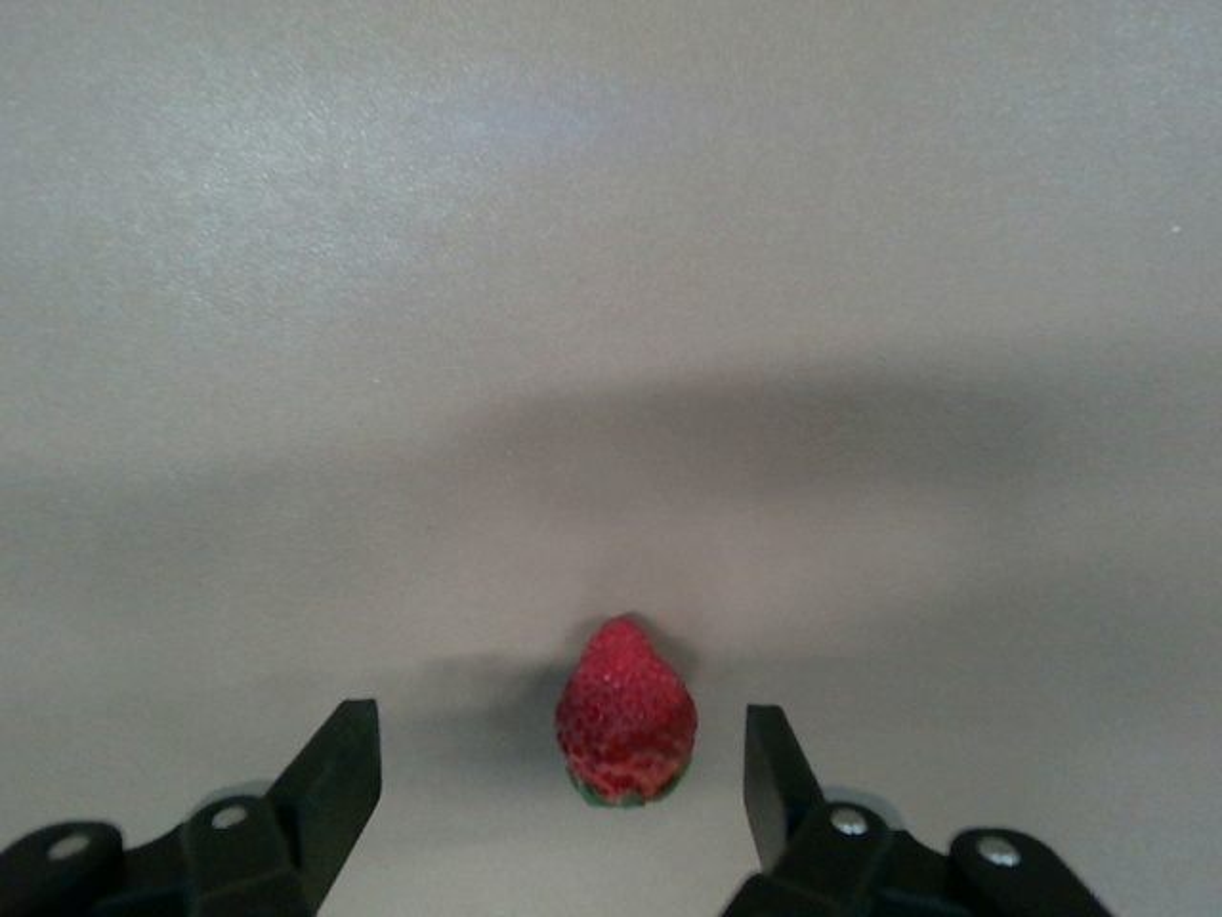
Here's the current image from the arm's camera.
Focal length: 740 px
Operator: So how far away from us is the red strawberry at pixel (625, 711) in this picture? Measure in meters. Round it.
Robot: 0.16
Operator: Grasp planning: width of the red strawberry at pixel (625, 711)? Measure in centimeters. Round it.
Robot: 3
